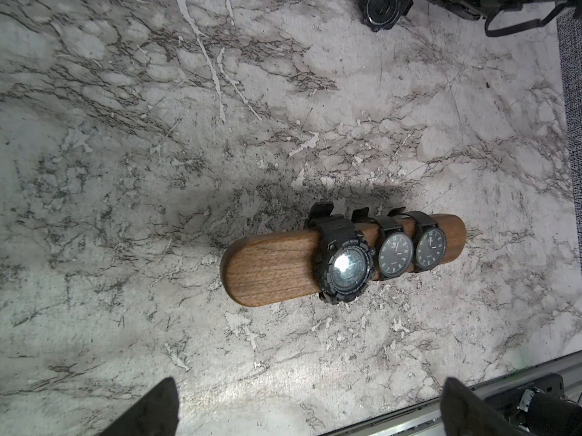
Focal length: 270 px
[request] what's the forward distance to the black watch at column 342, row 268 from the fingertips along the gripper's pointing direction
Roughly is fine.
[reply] around 11 cm
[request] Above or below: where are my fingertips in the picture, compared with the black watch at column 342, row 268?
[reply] below
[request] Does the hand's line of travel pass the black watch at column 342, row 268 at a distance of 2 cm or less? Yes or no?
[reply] no
